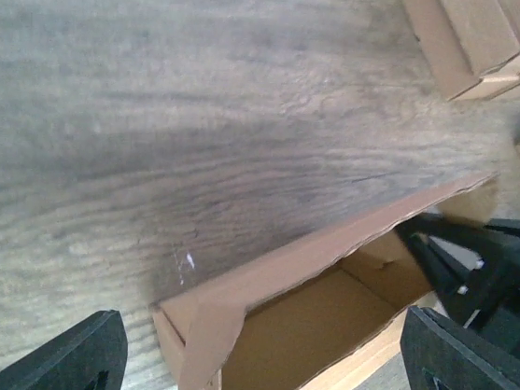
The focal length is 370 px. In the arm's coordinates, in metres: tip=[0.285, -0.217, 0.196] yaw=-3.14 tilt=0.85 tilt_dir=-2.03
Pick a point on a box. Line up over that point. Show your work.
Box: at (275, 338)
Going straight down, the gripper lands at: (144, 318)
Offset right in the picture ≈ 0.087 m
Offset up in the picture ≈ -0.014 m
Picture right, in the arm's axes = (cos(yaw), sin(yaw)) = (cos(-3.14), sin(-3.14)) = (-1.000, -0.002)
Picture up, in the arm's axes = (-sin(yaw), cos(yaw)) = (0.002, -1.000)
Move = offset right · picture right + offset up · picture up = 0.087 · (-1.000, -0.002) + (-0.014) · (0.002, -1.000) = (-0.087, 0.014) m
Target = tip + move = (0.285, -0.217) + (-0.087, 0.014) = (0.198, -0.203) m
Distance to move = √((-0.087)² + 0.014²) = 0.088 m
Lined up already (within 0.02 m)? 0.088 ≥ 0.02, so no
